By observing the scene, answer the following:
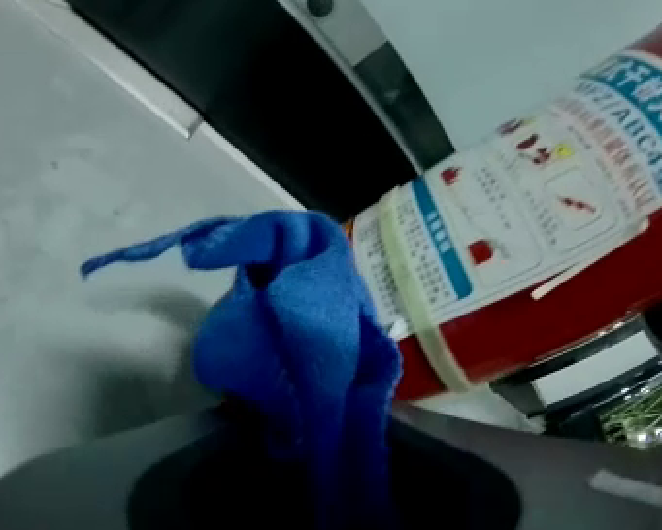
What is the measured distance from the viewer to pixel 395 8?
0.840ft

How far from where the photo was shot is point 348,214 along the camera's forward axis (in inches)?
18.34

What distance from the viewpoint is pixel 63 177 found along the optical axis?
157 mm

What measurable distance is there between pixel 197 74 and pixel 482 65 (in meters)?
0.349

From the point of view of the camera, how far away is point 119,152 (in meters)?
0.209

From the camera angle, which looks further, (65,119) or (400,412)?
(65,119)

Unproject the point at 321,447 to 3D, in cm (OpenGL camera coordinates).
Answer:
(-0.2, -5.2, -7.6)

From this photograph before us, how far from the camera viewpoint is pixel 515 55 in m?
0.288

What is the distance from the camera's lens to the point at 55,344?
12.1 cm

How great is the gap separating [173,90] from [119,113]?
99mm

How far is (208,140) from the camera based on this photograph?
32.5 centimetres

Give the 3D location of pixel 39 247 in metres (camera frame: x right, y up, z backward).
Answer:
(-0.176, 0.009, -0.130)

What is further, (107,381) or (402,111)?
(402,111)

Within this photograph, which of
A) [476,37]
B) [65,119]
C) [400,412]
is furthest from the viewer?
[476,37]

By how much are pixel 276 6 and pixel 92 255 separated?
0.293 metres

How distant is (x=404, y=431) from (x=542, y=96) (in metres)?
0.466

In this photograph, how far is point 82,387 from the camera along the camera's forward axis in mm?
124
